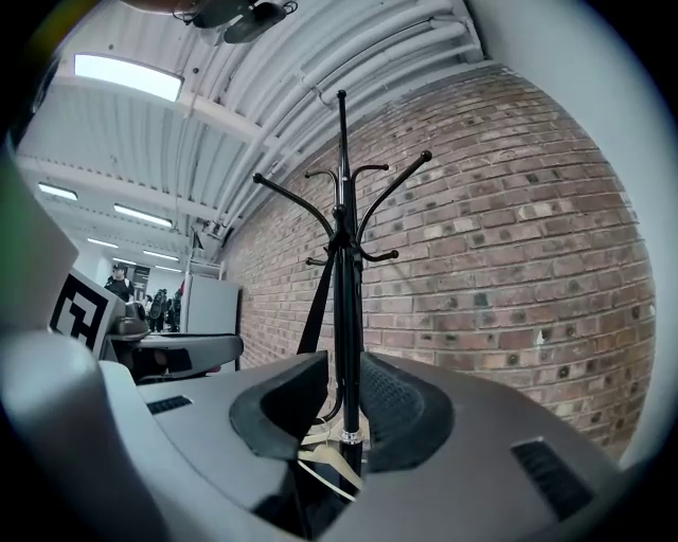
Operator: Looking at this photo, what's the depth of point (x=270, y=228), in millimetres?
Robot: Looks like 1389 millimetres.
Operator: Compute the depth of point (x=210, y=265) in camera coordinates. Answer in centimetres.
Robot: That's 236.1 centimetres.
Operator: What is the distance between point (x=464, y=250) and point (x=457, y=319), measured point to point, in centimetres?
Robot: 21.0 centimetres
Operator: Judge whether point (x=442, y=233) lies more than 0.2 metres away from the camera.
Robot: yep
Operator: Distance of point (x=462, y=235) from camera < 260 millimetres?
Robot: nope
